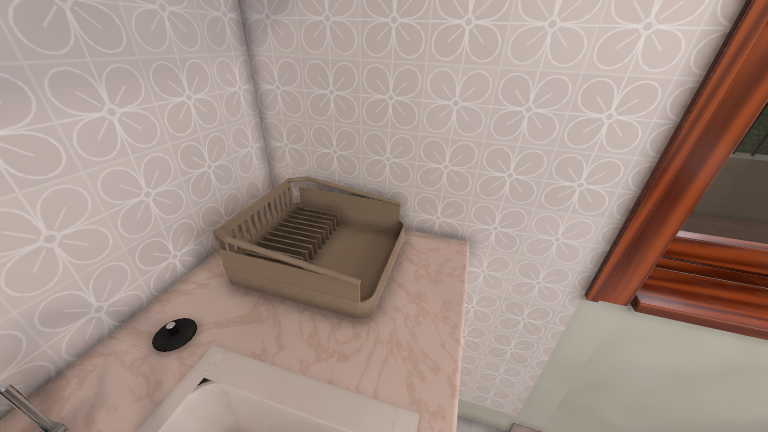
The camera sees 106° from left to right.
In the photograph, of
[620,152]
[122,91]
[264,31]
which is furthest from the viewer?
[264,31]

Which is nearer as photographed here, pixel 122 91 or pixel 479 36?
pixel 122 91

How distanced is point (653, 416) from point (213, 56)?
1618 mm

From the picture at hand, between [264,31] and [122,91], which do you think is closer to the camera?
[122,91]

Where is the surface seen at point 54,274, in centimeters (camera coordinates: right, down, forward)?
(-49.5, 8.8, 43.7)

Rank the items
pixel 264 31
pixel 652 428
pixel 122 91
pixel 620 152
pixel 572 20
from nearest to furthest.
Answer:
pixel 122 91
pixel 572 20
pixel 620 152
pixel 264 31
pixel 652 428

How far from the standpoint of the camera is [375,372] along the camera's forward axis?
47.9cm

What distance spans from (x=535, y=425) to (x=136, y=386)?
1.314 meters

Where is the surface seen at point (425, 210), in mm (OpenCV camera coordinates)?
(114, -15, 799)

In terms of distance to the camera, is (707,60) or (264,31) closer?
(707,60)

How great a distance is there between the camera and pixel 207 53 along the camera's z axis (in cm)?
61.6

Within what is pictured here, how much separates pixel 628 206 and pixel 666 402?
72.1 cm

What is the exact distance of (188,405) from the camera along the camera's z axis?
43.9 cm

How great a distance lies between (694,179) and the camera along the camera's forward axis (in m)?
0.577

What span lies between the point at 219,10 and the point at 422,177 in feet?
1.911

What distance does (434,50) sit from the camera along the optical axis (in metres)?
0.605

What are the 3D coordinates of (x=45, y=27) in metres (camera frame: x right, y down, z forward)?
(-0.446, -0.248, 0.383)

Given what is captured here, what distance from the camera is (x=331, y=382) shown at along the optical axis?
46.2 cm

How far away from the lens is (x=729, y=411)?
84.5 cm

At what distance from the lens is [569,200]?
0.677 m

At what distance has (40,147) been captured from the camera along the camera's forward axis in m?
0.398

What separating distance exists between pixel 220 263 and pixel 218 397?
30.9 cm

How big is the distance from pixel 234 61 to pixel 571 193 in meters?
0.845
